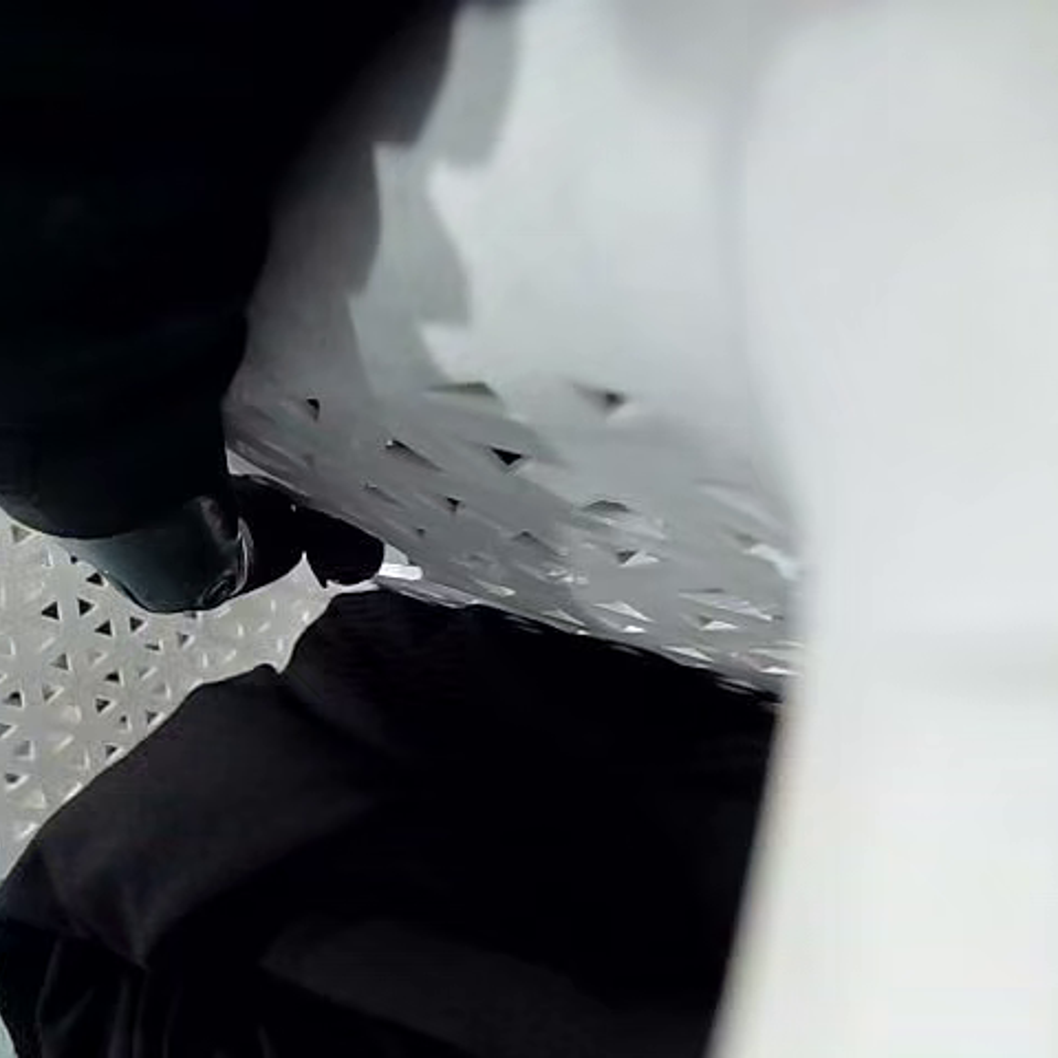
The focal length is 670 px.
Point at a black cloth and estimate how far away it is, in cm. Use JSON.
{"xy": [228, 913], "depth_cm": 13.3}
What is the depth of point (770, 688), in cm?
12.4
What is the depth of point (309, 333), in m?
0.065
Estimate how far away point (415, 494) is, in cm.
9.3
